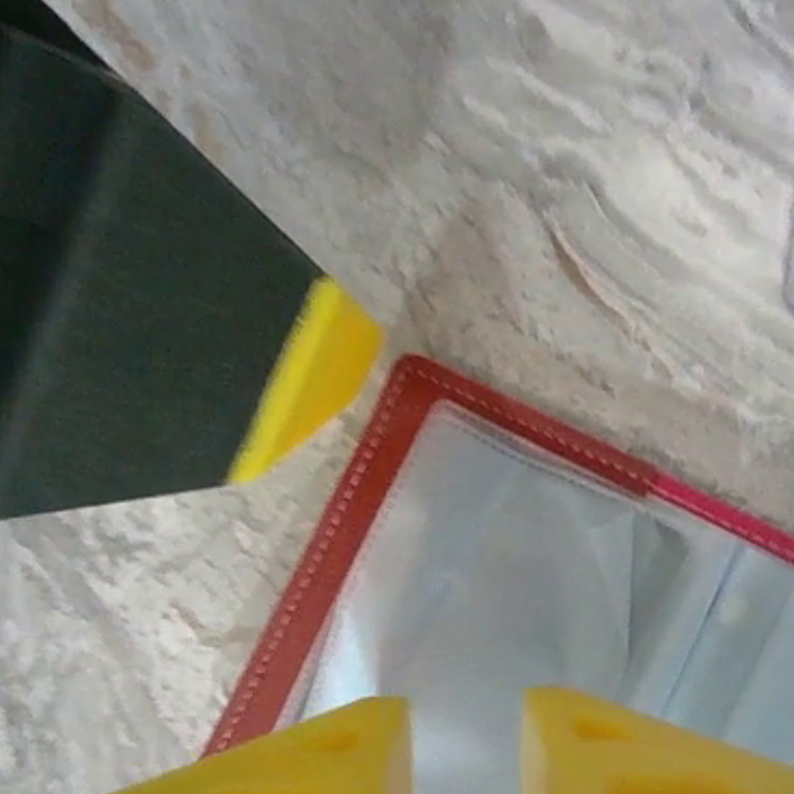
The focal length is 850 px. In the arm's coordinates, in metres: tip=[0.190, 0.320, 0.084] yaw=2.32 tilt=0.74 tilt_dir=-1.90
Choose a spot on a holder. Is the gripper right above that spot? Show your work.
Holder: at (411, 542)
Where the gripper would land: (611, 670)
Offset right in the image ≈ -0.041 m
Offset up in the image ≈ 0.025 m
Image right, in the arm's axes = (cos(yaw), sin(yaw)) = (cos(2.32), sin(2.32)) = (-0.681, 0.732)
Image up, in the arm's axes = (-sin(yaw), cos(yaw)) = (-0.732, -0.681)
Move = offset right · image right + offset up · image up = -0.041 · (-0.681, 0.732) + 0.025 · (-0.732, -0.681) = (0.010, -0.047) m
Goal = tip + move = (0.190, 0.320) + (0.010, -0.047) = (0.200, 0.273) m
Distance to move = √(0.010² + (-0.047)²) = 0.048 m
Lined up (within 0.02 m)? 0.048 ≥ 0.02, so no
